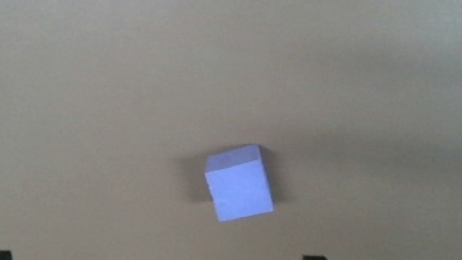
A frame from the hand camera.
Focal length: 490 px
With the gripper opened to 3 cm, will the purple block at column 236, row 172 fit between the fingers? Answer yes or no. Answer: No
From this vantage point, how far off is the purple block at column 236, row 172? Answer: 20.3 in
